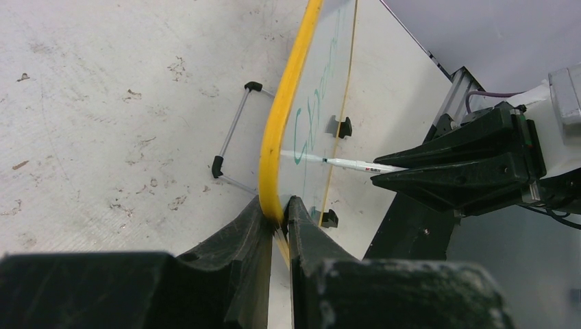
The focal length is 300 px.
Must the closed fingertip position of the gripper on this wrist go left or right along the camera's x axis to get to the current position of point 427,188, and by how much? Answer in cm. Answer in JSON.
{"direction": "right", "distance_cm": 13.8}

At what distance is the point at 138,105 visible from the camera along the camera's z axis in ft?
1.104

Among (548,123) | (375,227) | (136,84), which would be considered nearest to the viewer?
(548,123)

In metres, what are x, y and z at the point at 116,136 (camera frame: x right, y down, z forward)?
(-0.184, -0.034, 0.315)

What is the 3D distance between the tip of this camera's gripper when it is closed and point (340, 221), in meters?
0.277

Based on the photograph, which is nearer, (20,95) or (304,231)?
(304,231)

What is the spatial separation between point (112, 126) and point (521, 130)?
381 millimetres

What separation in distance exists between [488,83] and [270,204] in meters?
0.829

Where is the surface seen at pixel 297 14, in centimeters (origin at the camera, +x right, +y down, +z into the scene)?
(1.4, -27.1, 52.1)

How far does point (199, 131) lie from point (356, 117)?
0.870 feet

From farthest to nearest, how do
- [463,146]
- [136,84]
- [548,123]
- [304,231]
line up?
[136,84] > [463,146] > [548,123] > [304,231]

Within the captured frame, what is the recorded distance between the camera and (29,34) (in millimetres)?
308

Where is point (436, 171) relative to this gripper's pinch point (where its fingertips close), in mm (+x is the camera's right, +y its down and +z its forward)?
(137, -14, 115)

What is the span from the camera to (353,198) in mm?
434

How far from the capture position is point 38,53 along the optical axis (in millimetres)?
306

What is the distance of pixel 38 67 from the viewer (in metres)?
0.302

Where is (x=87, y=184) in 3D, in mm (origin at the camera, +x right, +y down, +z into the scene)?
(-197, 15, 287)

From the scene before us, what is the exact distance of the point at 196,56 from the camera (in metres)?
0.395

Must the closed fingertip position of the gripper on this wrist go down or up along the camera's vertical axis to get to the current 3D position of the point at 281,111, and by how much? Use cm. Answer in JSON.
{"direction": "up", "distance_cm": 3.6}

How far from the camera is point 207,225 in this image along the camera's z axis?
327mm

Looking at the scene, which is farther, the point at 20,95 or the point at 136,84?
the point at 136,84

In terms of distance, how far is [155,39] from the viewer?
376 mm

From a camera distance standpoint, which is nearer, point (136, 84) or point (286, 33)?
point (136, 84)

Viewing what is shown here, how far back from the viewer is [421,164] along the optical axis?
28.5 cm

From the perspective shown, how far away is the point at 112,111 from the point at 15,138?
8.6cm

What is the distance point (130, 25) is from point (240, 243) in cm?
39.1

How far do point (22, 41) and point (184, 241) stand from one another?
0.874 feet
